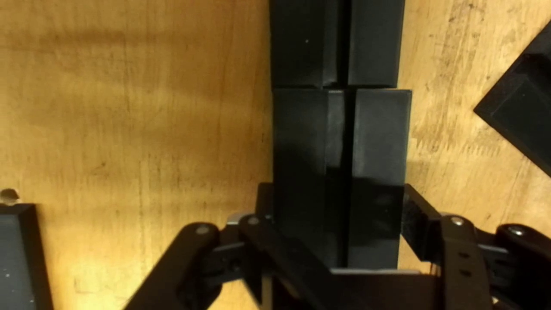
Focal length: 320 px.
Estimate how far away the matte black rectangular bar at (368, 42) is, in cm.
13.4
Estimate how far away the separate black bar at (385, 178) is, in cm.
14.8
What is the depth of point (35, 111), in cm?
16.3
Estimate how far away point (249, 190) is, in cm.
18.6
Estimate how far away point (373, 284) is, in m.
0.091
